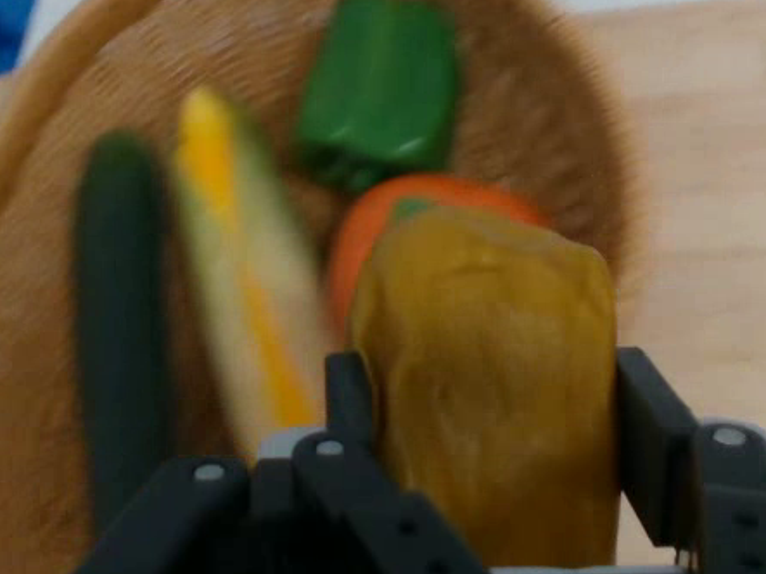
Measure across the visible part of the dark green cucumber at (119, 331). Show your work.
Physical span ≈ 3.6 cm
Edges: (76, 333), (164, 329)
Span in pixels = √((164 − 76)² + (333 − 329)²) = 88 px
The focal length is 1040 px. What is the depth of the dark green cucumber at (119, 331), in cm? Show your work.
Depth = focal length × physical span / span in pixels = 1040 × 3.6 / 88 = 42.5 cm
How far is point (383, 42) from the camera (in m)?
0.42
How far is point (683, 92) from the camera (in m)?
0.46
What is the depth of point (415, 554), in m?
0.11
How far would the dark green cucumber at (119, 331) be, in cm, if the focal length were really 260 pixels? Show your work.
Depth = focal length × physical span / span in pixels = 260 × 3.6 / 88 = 10.6 cm
